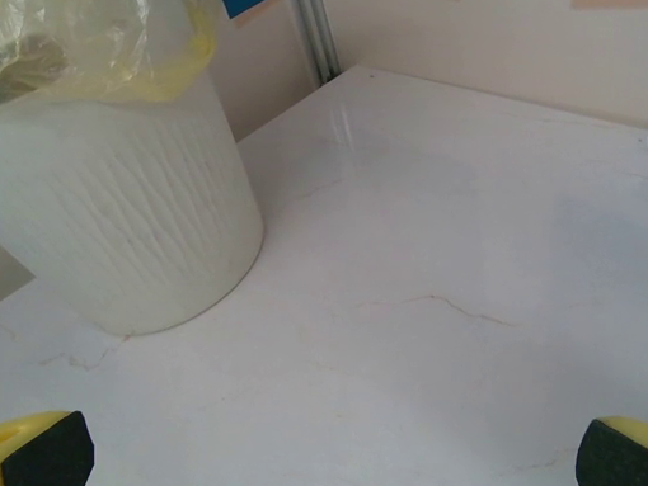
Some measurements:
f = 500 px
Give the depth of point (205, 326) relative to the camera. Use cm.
46.7 centimeters.
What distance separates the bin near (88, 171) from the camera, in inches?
13.8 inches.
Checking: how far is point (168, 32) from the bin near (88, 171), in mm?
110 millimeters.
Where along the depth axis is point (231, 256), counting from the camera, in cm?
47.5 centimeters.
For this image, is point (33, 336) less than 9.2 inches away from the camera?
Nope.
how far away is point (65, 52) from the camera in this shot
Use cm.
29.7 centimeters.
